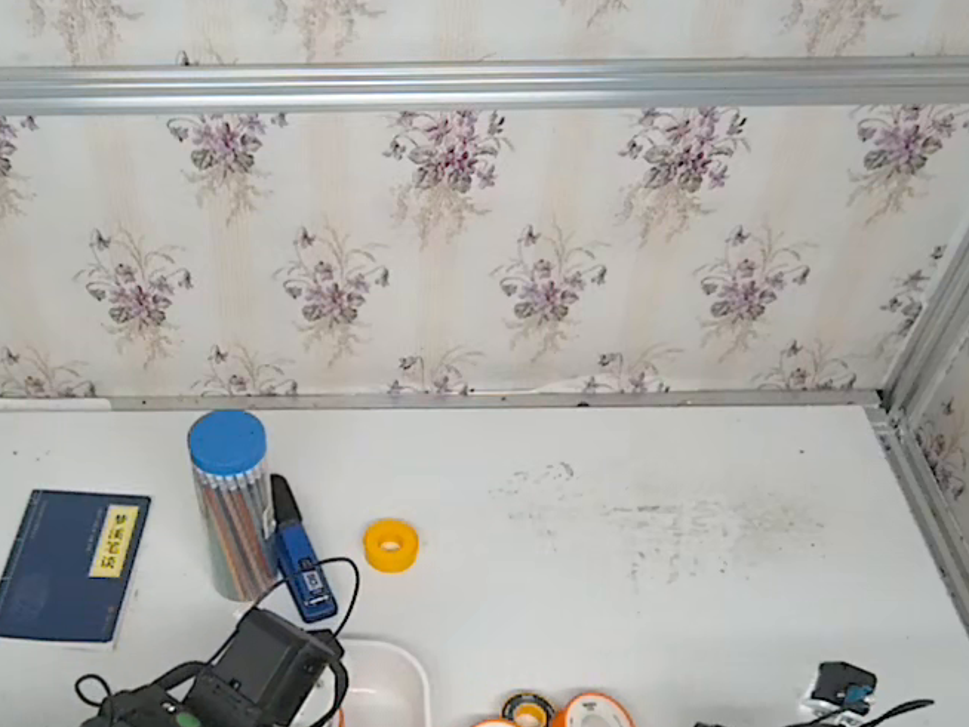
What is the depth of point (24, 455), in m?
1.195
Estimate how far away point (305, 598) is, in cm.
102.9
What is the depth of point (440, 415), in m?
1.256
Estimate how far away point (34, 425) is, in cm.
125.6
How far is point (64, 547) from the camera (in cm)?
109.1
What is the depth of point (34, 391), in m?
1.260
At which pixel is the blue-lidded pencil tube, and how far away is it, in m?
(230, 449), 0.935 m
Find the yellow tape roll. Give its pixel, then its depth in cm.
(391, 547), 110.3 cm
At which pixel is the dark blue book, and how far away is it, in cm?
(74, 554), 108.7 cm
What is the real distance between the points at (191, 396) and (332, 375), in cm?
16.7
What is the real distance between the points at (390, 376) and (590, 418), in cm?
23.6
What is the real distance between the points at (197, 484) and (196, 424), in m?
0.053
